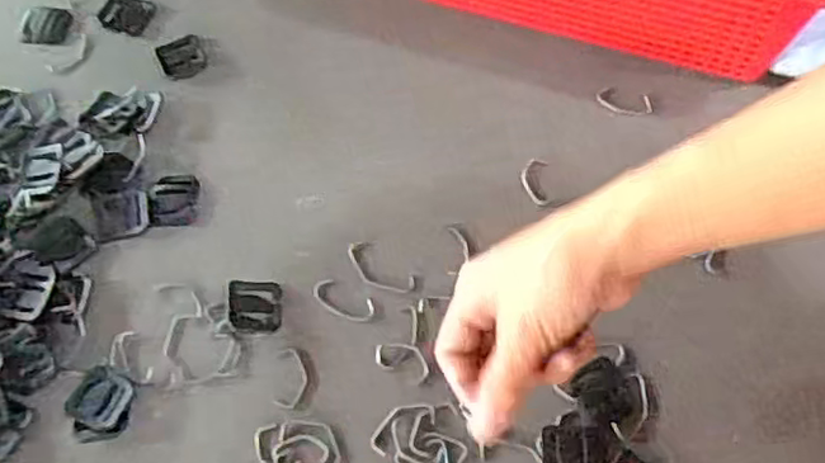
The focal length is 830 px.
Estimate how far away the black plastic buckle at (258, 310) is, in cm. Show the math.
Edge pixels: (227, 307), (282, 307)
Real size ≈ 3.2 cm
Size in pixels = 282 - 227 = 55 px
Distance = focal length * real size / size in pixels = 830 * 3.2 / 55 = 48.3 cm
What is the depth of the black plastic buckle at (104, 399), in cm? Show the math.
Edge pixels: (100, 365), (100, 440)
Real size ≈ 4.1 cm
Size in pixels = 440 - 365 = 75 px
Distance = focal length * real size / size in pixels = 830 * 4.1 / 75 = 45.4 cm
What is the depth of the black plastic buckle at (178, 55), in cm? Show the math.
Edge pixels: (160, 67), (206, 49)
Real size ≈ 3.4 cm
Size in pixels = sqrt((206 - 160)^2 + (67 - 49)^2) = 49 px
Distance = focal length * real size / size in pixels = 830 * 3.4 / 49 = 57.6 cm
